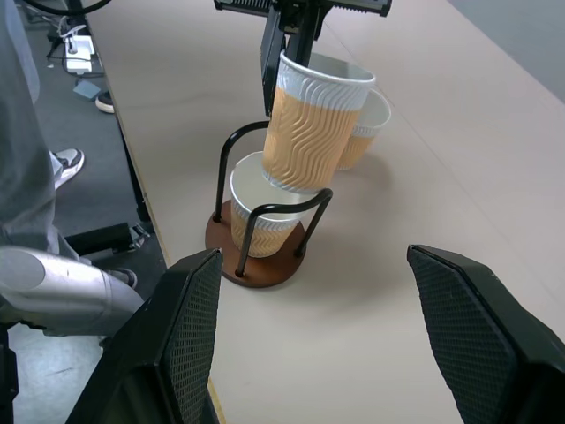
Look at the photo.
Tell me if the cup at (320, 97) would slide into a 10 cm opening without touching the sides.
(A) Yes (B) No
-> A
How far off is the cup at (320, 97) from whoever took this picture?
(A) 20.3 cm (B) 10.6 cm
-> A
What is the maximum extent of the cup at (320, 97)?
(A) 48.6 cm (B) 22.3 cm (C) 10.2 cm
-> C
